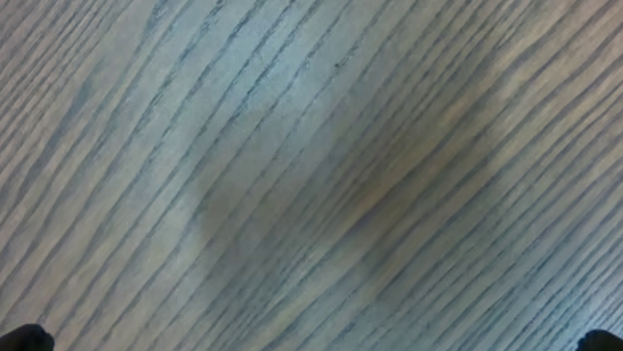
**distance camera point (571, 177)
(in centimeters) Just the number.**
21.0

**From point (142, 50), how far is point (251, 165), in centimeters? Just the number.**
6.4

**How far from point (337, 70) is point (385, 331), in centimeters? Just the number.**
11.2

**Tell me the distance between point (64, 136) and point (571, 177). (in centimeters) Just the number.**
21.1

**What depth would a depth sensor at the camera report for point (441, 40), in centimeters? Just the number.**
20.6

